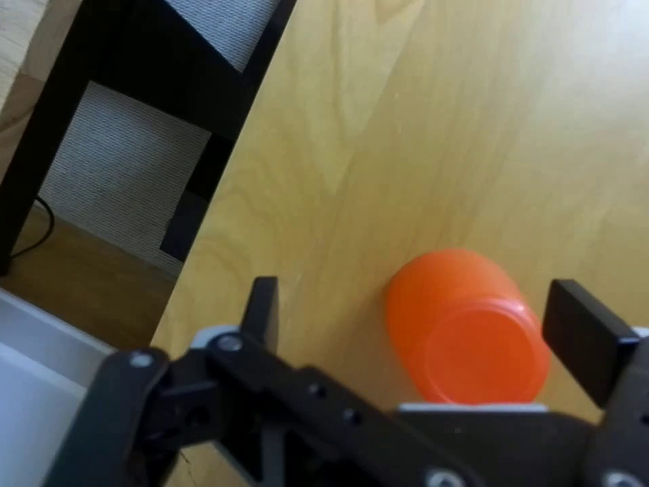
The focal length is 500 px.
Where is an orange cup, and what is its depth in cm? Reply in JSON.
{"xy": [463, 323], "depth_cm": 20.4}
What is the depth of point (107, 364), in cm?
10.5
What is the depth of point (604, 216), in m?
0.273
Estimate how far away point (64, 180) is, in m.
1.151
